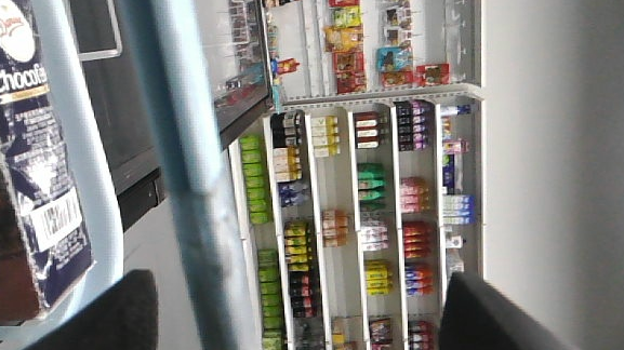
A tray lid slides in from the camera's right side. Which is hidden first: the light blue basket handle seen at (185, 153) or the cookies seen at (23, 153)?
The light blue basket handle.

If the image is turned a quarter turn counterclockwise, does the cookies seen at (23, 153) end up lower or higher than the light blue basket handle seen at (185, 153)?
Lower.

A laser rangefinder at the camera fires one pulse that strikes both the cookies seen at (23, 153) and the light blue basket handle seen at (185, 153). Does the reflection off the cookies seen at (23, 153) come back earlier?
No.

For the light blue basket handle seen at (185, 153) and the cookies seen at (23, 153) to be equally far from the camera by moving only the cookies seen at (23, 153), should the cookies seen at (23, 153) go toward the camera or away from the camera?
Toward the camera.

